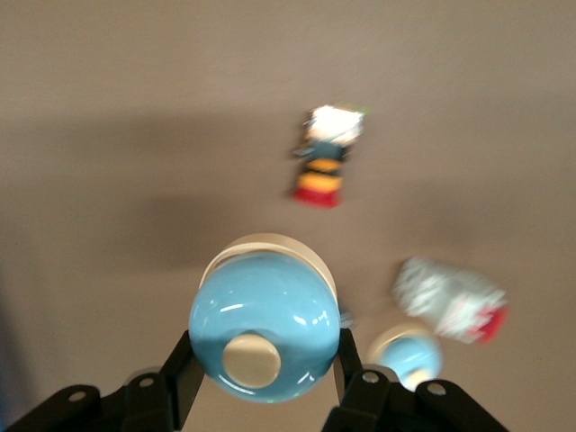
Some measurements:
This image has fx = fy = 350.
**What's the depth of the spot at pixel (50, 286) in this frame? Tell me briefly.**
The depth at the spot at pixel (50, 286) is 12.3 inches.

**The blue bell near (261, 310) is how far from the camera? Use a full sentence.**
Along the camera's viewing axis, the blue bell near (261, 310) is 4.6 inches out.

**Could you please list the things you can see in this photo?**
Two glossy blue rounded objects with beige parts, a small colourful figure, a clear and red packet-like item, and black gripper fingers.

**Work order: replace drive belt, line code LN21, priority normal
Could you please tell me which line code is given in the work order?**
Line code LN21

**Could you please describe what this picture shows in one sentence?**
A black gripper holds a shiny blue rounded object with a beige knob and rim above a brownish surface, where a similar blue object, a small colourful figure and a clear and red item can be seen out of focus.

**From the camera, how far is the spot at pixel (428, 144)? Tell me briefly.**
The spot at pixel (428, 144) sits 12.0 inches from the camera.

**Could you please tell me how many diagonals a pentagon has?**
A pentagon has five diagonals.

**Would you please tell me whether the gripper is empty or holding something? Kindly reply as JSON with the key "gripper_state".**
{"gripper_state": "holding something"}

